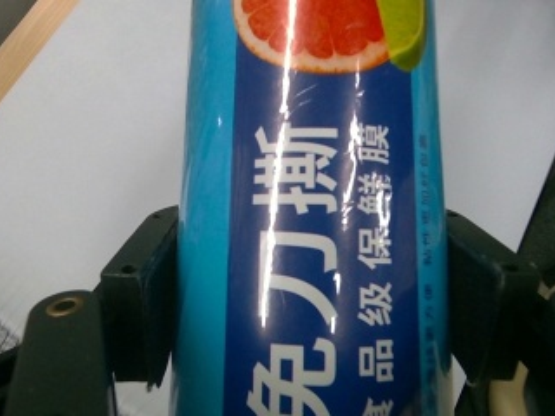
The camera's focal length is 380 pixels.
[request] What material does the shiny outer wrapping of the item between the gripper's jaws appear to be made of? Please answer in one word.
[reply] Plastic
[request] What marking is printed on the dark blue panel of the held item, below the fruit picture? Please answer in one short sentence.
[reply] White Chinese characters are printed on the dark blue panel.
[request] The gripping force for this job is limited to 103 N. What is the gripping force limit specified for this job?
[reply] 103 N
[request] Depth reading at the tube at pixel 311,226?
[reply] 6.7 cm.
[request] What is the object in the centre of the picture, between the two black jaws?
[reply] A roll of cling film
